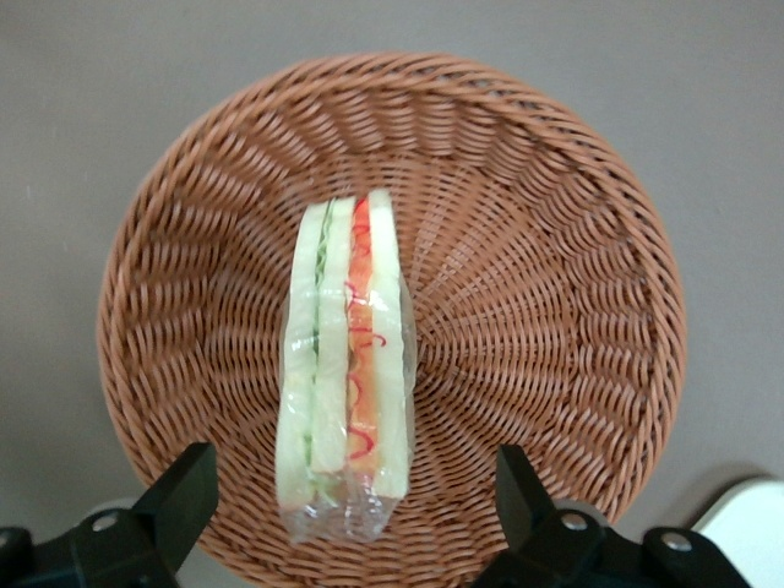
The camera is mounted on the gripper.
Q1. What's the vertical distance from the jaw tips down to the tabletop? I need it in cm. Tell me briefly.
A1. The fingertips are 13.0 cm off the tabletop.

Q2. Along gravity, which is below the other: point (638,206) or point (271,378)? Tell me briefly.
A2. Of point (638,206) and point (271,378), point (271,378) is lower.

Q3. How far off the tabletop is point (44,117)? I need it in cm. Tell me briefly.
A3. Relative to the tabletop, the height of point (44,117) is 0.0 cm.

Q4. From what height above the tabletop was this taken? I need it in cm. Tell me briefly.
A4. The camera is 28.2 cm above the tabletop.

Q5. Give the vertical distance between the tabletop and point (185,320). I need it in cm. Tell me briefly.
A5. Relative to the tabletop, the height of point (185,320) is 2.1 cm.

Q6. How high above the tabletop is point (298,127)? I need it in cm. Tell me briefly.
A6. Relative to the tabletop, the height of point (298,127) is 3.9 cm.

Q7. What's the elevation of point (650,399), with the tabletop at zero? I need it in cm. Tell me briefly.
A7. Measured up from the tabletop, point (650,399) is at 5.9 cm.

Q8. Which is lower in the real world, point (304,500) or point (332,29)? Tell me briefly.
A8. The one that's lower is point (332,29).

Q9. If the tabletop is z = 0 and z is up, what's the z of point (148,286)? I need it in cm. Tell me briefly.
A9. Relative to the tabletop, the height of point (148,286) is 4.2 cm.

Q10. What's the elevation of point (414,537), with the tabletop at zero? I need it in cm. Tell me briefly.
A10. Relative to the tabletop, the height of point (414,537) is 2.3 cm.

